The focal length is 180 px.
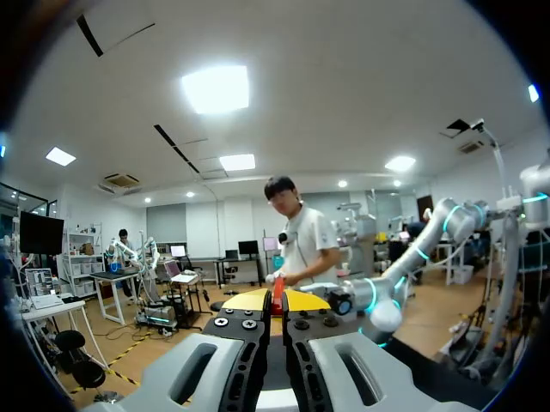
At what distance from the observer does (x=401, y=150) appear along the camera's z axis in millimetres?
2993

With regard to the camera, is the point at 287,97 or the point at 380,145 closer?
the point at 287,97

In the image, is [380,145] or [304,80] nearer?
[304,80]

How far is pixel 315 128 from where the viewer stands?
2312 millimetres

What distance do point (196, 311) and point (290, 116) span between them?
335.1 centimetres

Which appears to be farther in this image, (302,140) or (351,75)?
(302,140)

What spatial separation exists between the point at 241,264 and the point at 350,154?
370.8 cm

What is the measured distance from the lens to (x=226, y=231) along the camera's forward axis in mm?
5117

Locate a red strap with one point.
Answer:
(278, 291)

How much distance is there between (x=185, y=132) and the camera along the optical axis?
1.969 m

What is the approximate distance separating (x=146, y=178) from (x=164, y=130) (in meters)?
1.852

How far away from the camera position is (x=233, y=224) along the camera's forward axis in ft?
16.930

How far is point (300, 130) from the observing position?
2.357m

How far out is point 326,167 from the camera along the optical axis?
3.987 meters

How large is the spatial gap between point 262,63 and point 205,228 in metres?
4.774

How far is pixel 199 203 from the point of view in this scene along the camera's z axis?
204.40 inches

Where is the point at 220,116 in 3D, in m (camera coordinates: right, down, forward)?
(-0.680, -1.114, 1.822)

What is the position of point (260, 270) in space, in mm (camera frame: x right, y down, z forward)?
(-517, 1655, 4943)
